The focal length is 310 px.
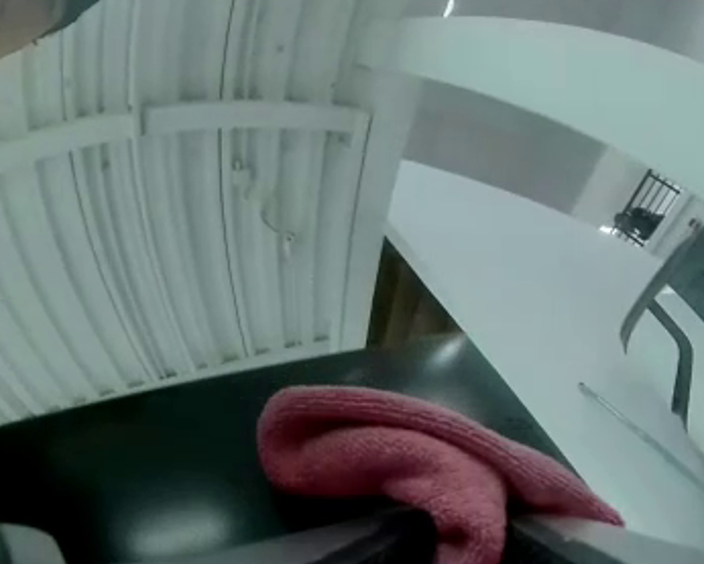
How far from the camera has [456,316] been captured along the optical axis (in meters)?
1.305

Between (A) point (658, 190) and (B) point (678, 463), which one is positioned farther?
(A) point (658, 190)

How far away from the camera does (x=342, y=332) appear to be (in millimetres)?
2323

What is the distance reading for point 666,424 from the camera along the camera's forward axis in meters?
0.743

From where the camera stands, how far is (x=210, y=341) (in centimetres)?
226.5

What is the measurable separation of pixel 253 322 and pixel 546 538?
240.6cm

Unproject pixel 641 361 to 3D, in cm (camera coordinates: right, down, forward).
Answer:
(101.6, 23.9, 74.6)

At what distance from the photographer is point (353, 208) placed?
1.789 meters

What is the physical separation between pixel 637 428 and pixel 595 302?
3.318 ft

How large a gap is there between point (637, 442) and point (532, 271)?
118.7cm

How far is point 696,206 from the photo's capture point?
3226 mm

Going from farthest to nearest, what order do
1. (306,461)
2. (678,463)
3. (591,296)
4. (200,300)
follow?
1. (200,300)
2. (591,296)
3. (678,463)
4. (306,461)

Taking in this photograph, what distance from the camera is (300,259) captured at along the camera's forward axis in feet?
7.147

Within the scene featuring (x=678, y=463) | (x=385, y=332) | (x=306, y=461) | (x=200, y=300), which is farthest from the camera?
(x=385, y=332)

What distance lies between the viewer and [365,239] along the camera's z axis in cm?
193.2

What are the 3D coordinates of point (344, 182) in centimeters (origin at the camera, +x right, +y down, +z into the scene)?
(-5.0, -53.0, 171.5)

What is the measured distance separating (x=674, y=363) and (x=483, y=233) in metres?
1.543

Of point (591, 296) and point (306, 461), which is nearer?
point (306, 461)

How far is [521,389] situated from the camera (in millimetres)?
927

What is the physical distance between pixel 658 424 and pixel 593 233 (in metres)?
2.762

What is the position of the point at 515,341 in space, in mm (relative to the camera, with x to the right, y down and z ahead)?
(667, 228, 1130)

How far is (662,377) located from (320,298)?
7.170ft

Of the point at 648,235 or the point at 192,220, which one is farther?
the point at 648,235
